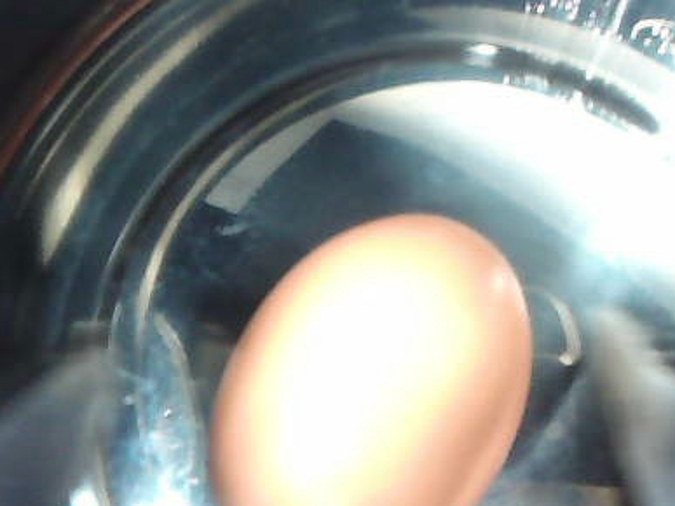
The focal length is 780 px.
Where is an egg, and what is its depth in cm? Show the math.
Position in the image: (375, 395)
Endpoints: (250, 322), (489, 482)
Span in the image = sqrt((489 - 250)^2 + (482 - 322)^2) = 288 px
True span: about 4.0 cm
Distance = focal length * true span / span in the image = 780 * 4.0 / 288 = 10.8 cm
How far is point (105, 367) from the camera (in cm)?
12.5
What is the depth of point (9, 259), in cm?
15.1
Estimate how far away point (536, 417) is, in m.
0.160
